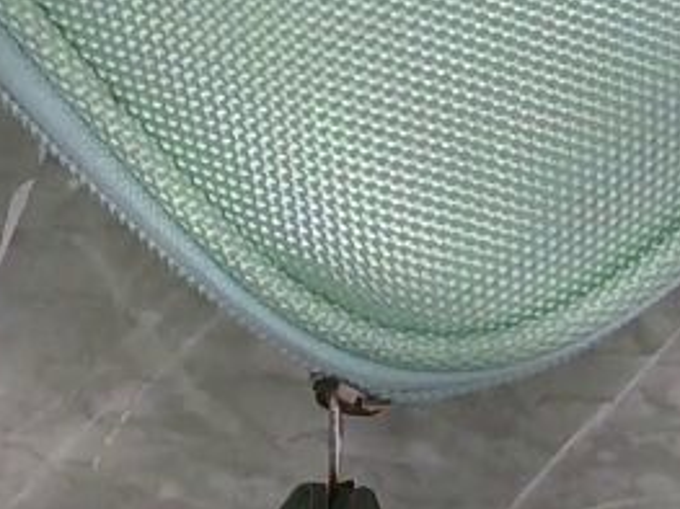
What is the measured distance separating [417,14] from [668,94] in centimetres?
3.4

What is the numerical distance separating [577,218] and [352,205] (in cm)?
2.9

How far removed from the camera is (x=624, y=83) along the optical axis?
0.13 meters

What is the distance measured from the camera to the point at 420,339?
0.13 metres

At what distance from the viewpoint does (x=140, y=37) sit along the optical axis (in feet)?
0.42

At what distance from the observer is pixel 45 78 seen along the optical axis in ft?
0.42

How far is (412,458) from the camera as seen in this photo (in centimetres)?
22.3

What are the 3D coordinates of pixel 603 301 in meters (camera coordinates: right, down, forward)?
(0.035, 0.006, 0.133)

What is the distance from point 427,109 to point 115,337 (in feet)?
0.35

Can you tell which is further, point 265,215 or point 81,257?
point 81,257

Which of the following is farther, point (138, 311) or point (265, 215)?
point (138, 311)

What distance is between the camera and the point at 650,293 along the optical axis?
135mm

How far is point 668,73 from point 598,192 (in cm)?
1.7

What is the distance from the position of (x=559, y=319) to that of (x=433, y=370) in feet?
0.06

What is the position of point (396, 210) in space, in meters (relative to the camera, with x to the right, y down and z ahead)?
(0.007, -0.005, 0.131)

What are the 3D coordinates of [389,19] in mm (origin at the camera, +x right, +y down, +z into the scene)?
(6, -29, 130)

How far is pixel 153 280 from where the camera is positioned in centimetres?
21.6

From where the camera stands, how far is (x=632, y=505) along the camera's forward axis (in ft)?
0.76

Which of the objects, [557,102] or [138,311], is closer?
[557,102]

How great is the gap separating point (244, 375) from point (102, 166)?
9.6 centimetres

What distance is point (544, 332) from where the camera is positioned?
0.13 m
